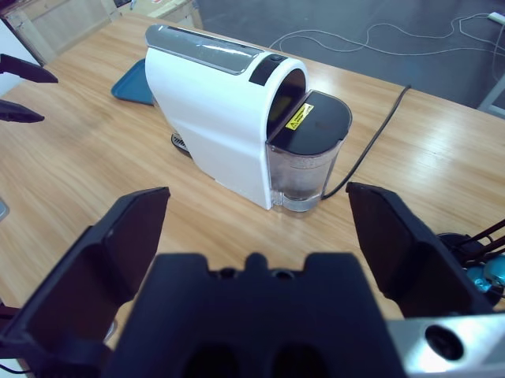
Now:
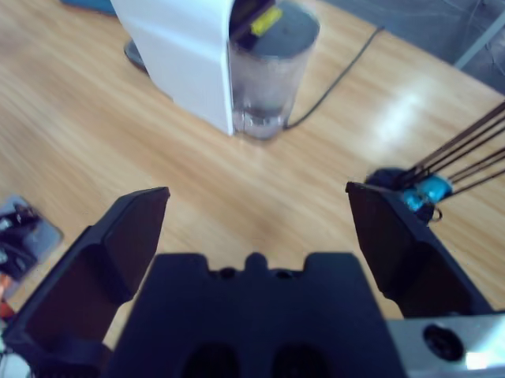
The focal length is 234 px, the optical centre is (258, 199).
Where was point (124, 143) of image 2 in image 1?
[171, 224]
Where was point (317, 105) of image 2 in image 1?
[352, 171]
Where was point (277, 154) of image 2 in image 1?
[317, 225]
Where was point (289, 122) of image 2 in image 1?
[327, 192]
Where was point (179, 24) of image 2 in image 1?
[221, 129]
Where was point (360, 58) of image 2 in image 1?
[390, 119]
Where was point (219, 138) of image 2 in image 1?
[258, 212]
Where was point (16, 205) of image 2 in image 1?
hidden
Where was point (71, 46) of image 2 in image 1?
[126, 137]
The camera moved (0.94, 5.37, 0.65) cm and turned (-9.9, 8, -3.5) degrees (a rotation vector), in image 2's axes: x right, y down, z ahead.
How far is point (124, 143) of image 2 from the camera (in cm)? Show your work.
Same point in image 1: (171, 224)
Lens distortion: small
With the camera's turn undone = (171, 224) rotated by (9.9, -8, 3.5) degrees = (131, 177)
Disparity in y = 177 - 143 = 34 px
Pixels from centre = 177 - 199 = -22 px
Depth = (focal length × move down - pixels from centre × move ahead) / disparity = (234 × 5.37 - (-22) × 0.65) / 34 = (1256.58 - (-14.3)) / 34 = 1270.88 / 34 = 37.4 cm
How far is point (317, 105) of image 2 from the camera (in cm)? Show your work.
Same point in image 1: (352, 171)
Lens distortion: small
With the camera's turn undone = (352, 171) rotated by (9.9, -8, 3.5) degrees = (321, 136)
Disparity in y = 136 - 105 = 31 px
Pixels from centre = 136 - 199 = -63 px
Depth = (focal length × move down - pixels from centre × move ahead) / disparity = (234 × 5.37 - (-63) × 0.65) / 31 = (1256.58 - (-40.95)) / 31 = 1297.53 / 31 = 41.9 cm
